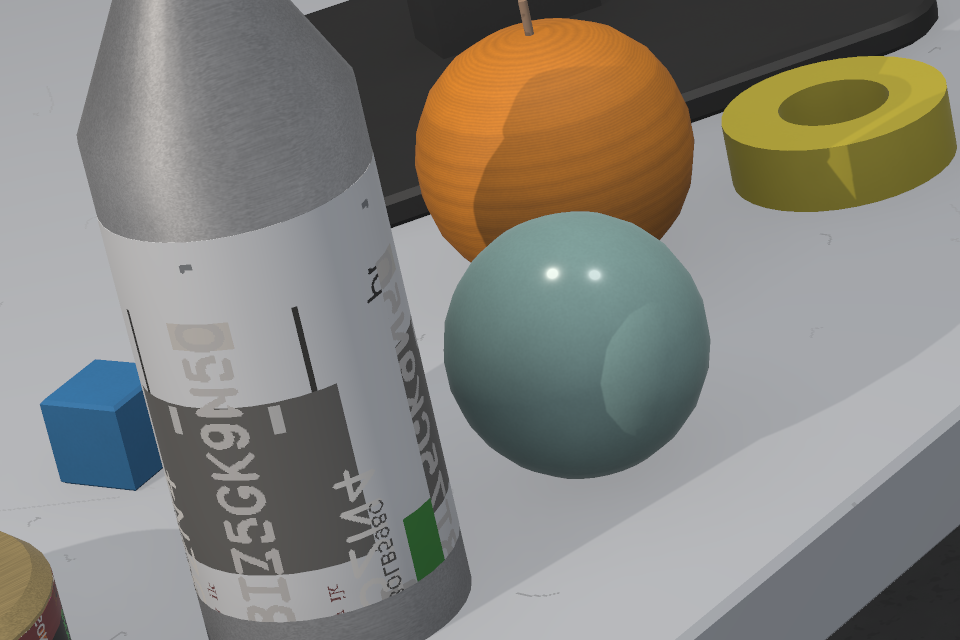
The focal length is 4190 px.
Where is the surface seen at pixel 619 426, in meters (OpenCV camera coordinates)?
(0.034, 0.026, 1.023)

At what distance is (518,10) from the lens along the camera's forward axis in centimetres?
131.7

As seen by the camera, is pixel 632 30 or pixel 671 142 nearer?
pixel 671 142

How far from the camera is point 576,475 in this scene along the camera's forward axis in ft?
3.410

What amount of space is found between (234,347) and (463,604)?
96 millimetres

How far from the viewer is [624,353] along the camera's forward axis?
101.6cm

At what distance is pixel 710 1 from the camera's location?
1.311m

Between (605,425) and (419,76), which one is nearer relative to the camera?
(605,425)

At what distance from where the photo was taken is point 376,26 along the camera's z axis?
1352mm

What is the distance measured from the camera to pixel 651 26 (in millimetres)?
1302

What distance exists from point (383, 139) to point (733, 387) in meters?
0.214

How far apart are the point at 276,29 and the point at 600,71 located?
0.655ft

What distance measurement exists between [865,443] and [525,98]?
148 mm

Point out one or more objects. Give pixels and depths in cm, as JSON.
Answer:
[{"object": "ball", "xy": [576, 345], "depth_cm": 101.4}, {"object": "block", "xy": [102, 428], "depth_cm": 109.5}]

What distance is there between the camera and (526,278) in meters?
1.021

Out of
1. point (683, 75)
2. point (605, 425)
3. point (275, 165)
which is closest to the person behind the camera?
point (275, 165)

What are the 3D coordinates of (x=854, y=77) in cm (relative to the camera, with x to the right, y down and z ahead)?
(10.8, -7.0, 120.7)

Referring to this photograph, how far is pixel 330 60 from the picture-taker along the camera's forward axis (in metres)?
0.956
